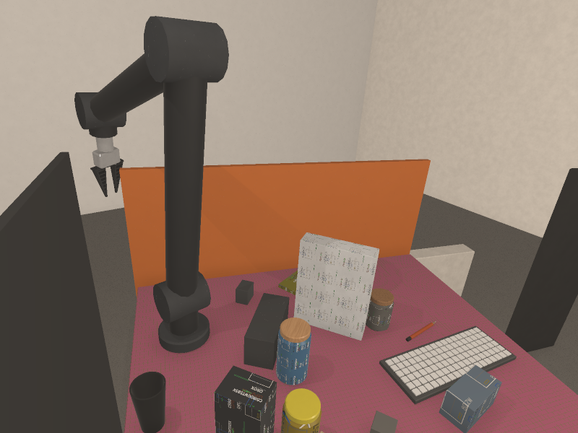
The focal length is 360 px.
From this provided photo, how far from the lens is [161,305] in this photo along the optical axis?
0.900m

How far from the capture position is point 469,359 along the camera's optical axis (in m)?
0.949

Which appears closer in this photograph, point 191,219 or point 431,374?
point 191,219

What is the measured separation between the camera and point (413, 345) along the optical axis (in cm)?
100.6

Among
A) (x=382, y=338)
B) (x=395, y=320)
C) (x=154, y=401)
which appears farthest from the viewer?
(x=395, y=320)

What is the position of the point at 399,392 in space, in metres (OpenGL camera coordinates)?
(0.263, -0.419, -0.859)

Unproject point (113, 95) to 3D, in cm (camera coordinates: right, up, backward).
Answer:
(-41.3, 28.4, -85.1)

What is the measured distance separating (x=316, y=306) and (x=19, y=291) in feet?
2.244

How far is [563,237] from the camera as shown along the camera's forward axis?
1765 millimetres

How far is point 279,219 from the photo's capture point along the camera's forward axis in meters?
1.247

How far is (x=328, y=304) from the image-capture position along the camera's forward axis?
3.294 feet

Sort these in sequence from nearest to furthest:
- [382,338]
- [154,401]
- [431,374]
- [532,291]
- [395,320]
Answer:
1. [154,401]
2. [431,374]
3. [382,338]
4. [395,320]
5. [532,291]

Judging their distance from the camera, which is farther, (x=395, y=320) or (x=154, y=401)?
(x=395, y=320)

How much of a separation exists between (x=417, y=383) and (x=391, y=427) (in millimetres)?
172

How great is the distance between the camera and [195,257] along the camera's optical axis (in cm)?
84.3

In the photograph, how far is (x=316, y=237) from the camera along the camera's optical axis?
0.979m

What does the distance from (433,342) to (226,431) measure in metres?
0.616

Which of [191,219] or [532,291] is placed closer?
[191,219]

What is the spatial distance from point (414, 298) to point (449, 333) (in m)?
0.171

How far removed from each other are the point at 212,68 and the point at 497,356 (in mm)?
989

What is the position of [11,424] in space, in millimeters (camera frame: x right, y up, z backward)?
(-414, -311, -541)

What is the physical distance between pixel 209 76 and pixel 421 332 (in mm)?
883

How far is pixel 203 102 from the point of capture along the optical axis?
0.665m
